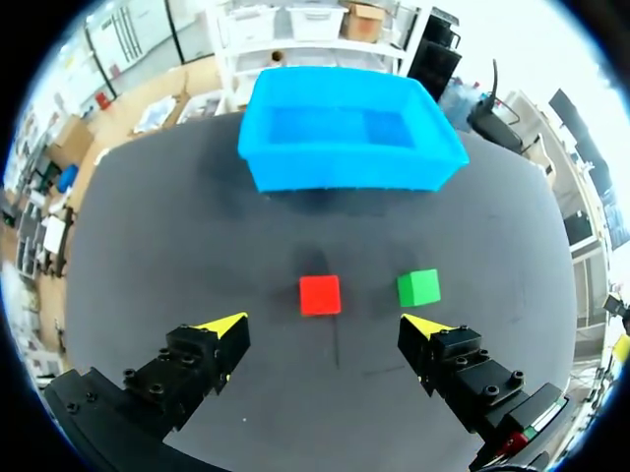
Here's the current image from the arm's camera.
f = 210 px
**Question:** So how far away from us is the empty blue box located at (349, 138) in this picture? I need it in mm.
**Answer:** 250 millimeters

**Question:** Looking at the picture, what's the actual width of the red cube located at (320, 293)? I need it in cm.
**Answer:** 3.2 centimeters

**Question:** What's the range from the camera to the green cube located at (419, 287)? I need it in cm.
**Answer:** 16.7 centimeters

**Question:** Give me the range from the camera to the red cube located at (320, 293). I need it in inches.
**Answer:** 6.3 inches

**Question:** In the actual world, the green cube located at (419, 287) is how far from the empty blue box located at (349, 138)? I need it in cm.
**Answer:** 20.2 centimeters

